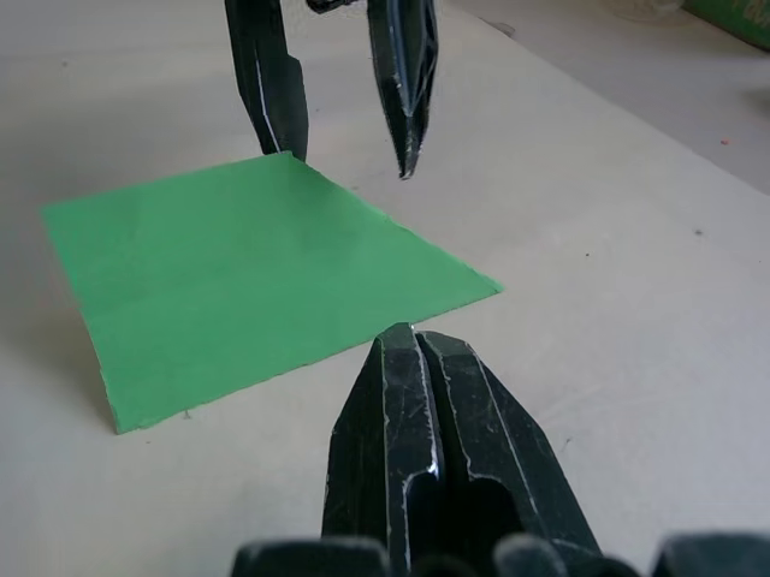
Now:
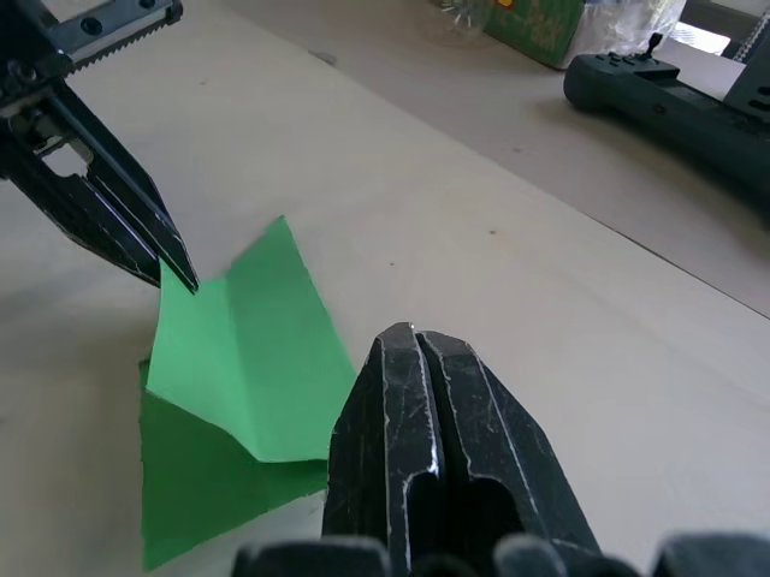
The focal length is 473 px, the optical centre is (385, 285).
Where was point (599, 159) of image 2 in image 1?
out of view
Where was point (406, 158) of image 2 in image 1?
[595, 140]
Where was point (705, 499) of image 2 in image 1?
out of view
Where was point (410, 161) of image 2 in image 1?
[601, 145]
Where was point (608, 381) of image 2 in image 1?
out of view
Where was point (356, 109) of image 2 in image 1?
[539, 85]
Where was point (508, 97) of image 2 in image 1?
[711, 82]
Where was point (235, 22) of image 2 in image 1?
out of view
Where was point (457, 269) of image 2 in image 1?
[658, 270]
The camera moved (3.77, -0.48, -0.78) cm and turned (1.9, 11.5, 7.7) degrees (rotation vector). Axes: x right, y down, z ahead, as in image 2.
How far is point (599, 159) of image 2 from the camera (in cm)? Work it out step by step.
Same point in image 1: out of view, so can't triangulate
Depth by eye ≈ 31.0 cm
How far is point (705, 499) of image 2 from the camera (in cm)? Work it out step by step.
Same point in image 1: out of view, so can't triangulate
Depth by eye ≈ 16.0 cm
